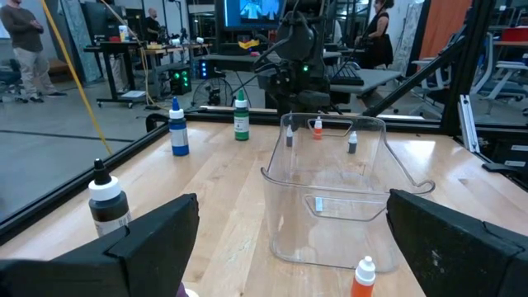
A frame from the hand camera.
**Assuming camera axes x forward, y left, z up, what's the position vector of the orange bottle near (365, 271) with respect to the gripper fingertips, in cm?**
(12.4, -7.8, -8.7)

